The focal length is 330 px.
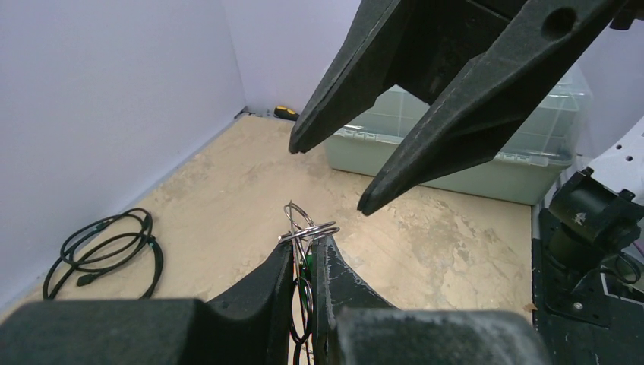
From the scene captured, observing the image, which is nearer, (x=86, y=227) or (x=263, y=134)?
(x=86, y=227)

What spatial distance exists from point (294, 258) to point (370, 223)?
45.4cm

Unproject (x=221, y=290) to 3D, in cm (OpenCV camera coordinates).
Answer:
(-15.9, 15.8, 48.8)

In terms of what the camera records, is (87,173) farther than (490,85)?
Yes

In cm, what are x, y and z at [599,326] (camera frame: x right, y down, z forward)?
(34.2, 17.7, 40.5)

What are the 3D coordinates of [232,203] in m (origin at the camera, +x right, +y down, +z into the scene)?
(-0.183, 0.035, 0.633)

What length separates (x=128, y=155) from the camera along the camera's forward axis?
657 millimetres

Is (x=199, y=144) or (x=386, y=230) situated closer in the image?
(x=386, y=230)

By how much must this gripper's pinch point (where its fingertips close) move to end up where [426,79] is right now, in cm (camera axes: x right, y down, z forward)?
(5.7, -7.6, 1.1)

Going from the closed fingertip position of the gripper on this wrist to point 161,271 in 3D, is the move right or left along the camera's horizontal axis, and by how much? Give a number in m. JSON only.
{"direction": "left", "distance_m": 0.256}

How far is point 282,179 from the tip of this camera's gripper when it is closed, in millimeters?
538

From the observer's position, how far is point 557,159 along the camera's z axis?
0.49 m

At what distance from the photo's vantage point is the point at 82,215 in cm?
59.8

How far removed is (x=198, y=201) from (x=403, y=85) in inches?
22.35

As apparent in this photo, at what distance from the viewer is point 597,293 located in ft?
1.43

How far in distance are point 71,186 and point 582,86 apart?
836 millimetres

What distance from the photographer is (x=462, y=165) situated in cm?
13.5

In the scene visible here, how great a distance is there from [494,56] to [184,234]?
58.3 cm

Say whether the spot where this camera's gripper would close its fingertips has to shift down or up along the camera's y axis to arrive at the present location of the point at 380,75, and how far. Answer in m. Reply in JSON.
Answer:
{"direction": "up", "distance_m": 0.071}

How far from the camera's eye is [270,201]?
62.9 centimetres

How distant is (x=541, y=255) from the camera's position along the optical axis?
0.49 metres

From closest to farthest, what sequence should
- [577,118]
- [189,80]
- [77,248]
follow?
[577,118]
[77,248]
[189,80]

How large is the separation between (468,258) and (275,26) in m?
0.66

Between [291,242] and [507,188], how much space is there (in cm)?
54.0

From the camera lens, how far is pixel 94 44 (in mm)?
556

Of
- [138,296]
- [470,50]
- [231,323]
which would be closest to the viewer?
[231,323]

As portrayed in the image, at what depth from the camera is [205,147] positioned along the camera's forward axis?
0.79 m
